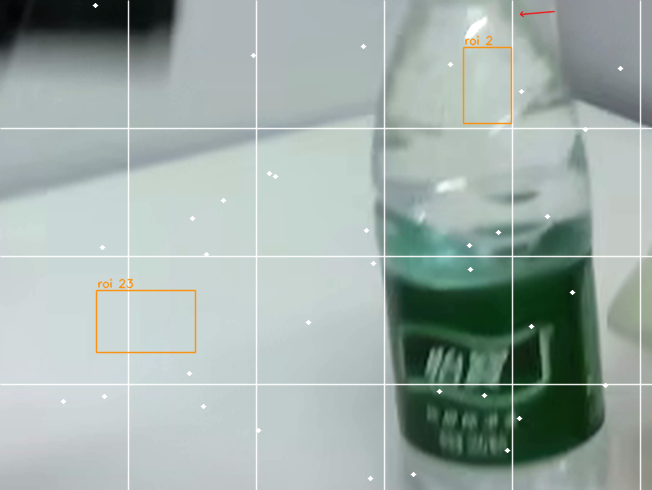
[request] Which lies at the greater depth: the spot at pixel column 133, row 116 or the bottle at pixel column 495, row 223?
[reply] The spot at pixel column 133, row 116.
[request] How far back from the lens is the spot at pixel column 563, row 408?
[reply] 41.4 cm.
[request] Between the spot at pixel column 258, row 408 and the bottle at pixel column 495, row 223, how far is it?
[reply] 16.5 cm.
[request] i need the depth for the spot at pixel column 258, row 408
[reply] 53.2 cm.
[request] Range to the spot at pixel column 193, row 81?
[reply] 81.5 cm.
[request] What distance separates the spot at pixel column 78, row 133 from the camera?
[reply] 80.4 cm.
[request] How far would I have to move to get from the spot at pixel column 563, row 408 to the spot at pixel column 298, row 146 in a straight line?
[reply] 42.4 cm.
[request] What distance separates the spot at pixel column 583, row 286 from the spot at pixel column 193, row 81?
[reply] 44.0 cm.
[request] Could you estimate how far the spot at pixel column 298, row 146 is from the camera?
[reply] 81.9 cm.
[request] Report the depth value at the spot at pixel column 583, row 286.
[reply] 41.1 cm.
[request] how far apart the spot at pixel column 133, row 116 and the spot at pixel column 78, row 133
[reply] 3.1 cm.
